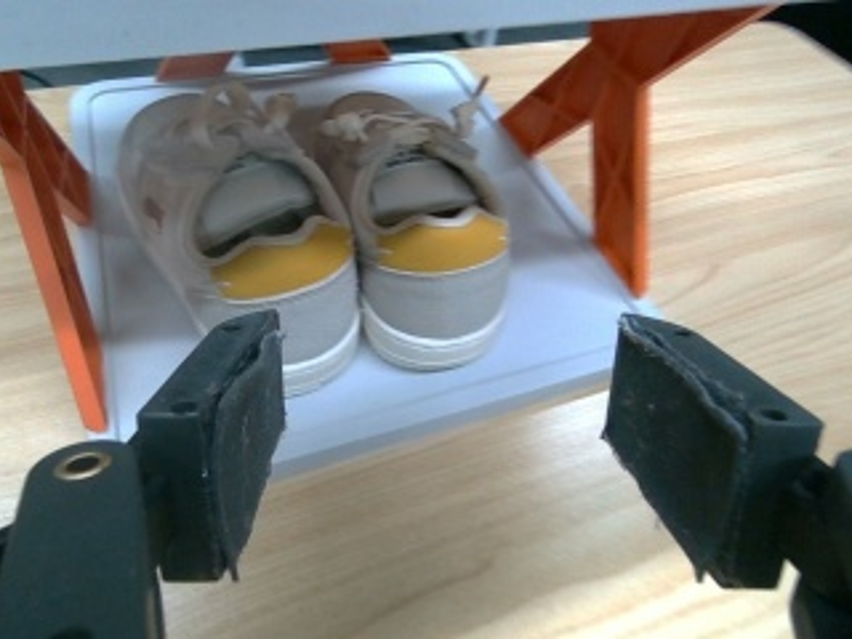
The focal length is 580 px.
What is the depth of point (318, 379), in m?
0.220
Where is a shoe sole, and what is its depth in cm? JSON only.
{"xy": [422, 352], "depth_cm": 22.2}
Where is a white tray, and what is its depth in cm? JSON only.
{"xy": [384, 406], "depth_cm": 22.6}
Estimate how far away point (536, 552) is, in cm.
20.5
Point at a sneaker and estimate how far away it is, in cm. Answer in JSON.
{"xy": [416, 193], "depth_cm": 21.0}
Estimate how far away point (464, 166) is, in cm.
22.4
